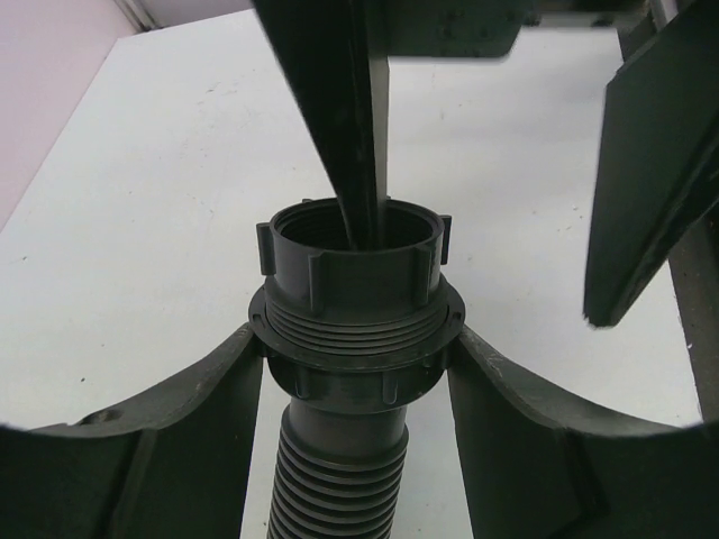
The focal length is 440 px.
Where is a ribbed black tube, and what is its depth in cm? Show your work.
Pixel: (328, 496)
Edge pixels: (276, 468), (401, 479)
Size in pixels = √((401 - 276)² + (479 - 468)²) = 125 px
Real size ≈ 4.2 cm
Depth = focal length · real size / size in pixels = 440 · 4.2 / 125 = 14.8 cm
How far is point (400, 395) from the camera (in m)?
0.125
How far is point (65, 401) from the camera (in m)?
0.385
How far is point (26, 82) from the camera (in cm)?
56.7
